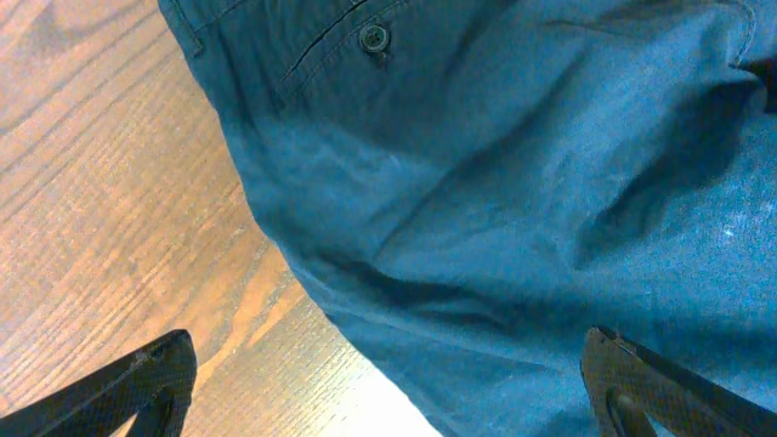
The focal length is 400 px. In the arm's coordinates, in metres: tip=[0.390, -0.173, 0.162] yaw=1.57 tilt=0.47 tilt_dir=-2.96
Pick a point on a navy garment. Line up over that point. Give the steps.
Navy garment: pixel (505, 152)
Spot straight below the gripper: (405, 289)
Gap right in the picture ≈ 0.047 m
Gap up in the picture ≈ 0.067 m
Picture right, in the arm's axes = (cos(yaw), sin(yaw)) = (cos(1.57), sin(1.57)) = (0.001, 1.000)
Picture up, in the arm's axes = (-sin(yaw), cos(yaw)) = (-1.000, 0.001)
Move = gap right × picture right + gap up × picture up = 0.047 × (0.001, 1.000) + 0.067 × (-1.000, 0.001) = (-0.067, 0.047) m
Target = tip + move = (0.390, -0.173) + (-0.067, 0.047) = (0.323, -0.126) m
Length of the move = √((-0.067)² + 0.047²) = 0.082 m
Already lined up (within 0.02 m)? 0.082 ≥ 0.02, so no
